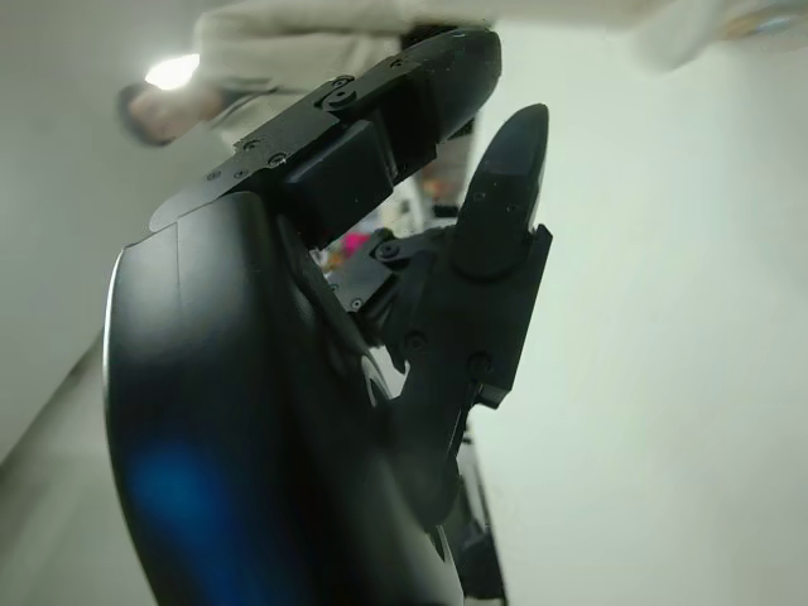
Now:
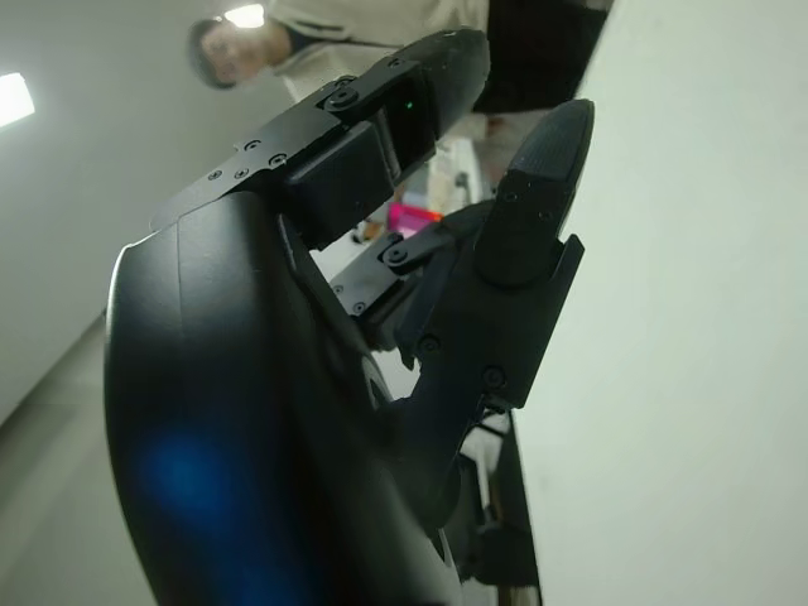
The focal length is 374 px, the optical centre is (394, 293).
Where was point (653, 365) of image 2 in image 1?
[565, 375]
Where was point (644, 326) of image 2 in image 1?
[555, 339]
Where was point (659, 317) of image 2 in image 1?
[564, 331]
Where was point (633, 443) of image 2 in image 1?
[560, 448]
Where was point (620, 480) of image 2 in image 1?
[555, 484]
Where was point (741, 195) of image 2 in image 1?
[604, 222]
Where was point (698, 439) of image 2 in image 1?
[602, 440]
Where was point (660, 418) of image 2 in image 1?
[575, 423]
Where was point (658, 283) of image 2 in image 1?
[560, 300]
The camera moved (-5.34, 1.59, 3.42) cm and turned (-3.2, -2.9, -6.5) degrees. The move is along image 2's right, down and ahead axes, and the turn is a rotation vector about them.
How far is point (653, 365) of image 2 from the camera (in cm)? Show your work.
Match in image 1: (565, 375)
Lens distortion: small
Corrected for the turn = (565, 375) rotated by (3.2, 2.9, 6.5) degrees = (577, 375)
Parallax in x = 577 − 653 = -76 px
Pixels from centre = 577 − 394 = 183 px
Depth = (focal length × move right − pixels from centre × move ahead) / parallax = (374 × (-5.34) − 183 × 3.42) / (-76) = (-1997.16 − 625.86) / (-76) = -2623.02 / (-76) = 34.5 cm
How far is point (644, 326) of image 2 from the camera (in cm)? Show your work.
Match in image 1: (555, 339)
Lens distortion: small
Corrected for the turn = (555, 339) rotated by (3.2, 2.9, 6.5) degrees = (572, 338)
Parallax in x = 572 − 644 = -72 px
Pixels from centre = 572 − 394 = 178 px
Depth = (focal length × move right − pixels from centre × move ahead) / parallax = (374 × (-5.34) − 178 × 3.42) / (-72) = (-1997.16 − 608.76) / (-72) = -2605.92 / (-72) = 36.2 cm
